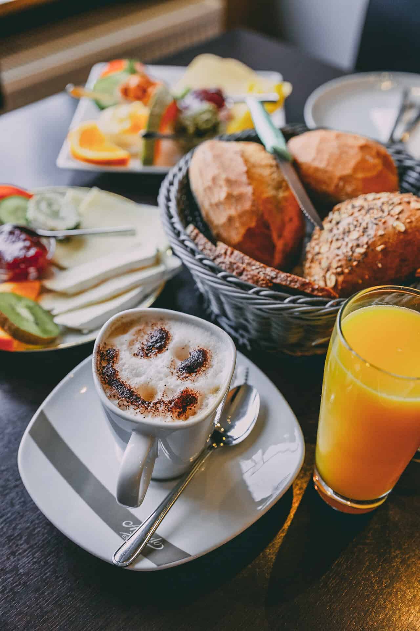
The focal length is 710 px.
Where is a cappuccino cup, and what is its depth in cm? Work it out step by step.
Position in the image: (160, 391)
Edges: (138, 504), (172, 312)
Size in the image = √((172 - 138)² + (504 - 312)²) = 195 px
Actual size ≈ 10.3 cm
Depth = focal length · actual size / size in the image = 710 · 10.3 / 195 = 37.5 cm
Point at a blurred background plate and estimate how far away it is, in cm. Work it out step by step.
Position in the image: (93, 115)
Edges: (64, 141), (280, 73)
Size in the image = √((280 - 64)² + (141 - 73)²) = 226 px
Actual size ≈ 23.3 cm
Depth = focal length · actual size / size in the image = 710 · 23.3 / 226 = 73.2 cm
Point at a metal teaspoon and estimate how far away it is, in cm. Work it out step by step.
Position in the image: (220, 436)
Edges: (118, 565), (257, 390)
Size in the image = √((257 - 118)² + (565 - 390)²) = 223 px
Actual size ≈ 12.8 cm
Depth = focal length · actual size / size in the image = 710 · 12.8 / 223 = 40.8 cm
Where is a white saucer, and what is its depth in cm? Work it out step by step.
Position in the image: (201, 509)
Edges: (20, 471), (295, 476)
Size in the image = √((295 - 20)² + (476 - 471)²) = 275 px
Actual size ≈ 15.1 cm
Depth = focal length · actual size / size in the image = 710 · 15.1 / 275 = 39.0 cm
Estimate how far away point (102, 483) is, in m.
0.393
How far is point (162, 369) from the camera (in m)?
0.377
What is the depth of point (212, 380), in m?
0.372
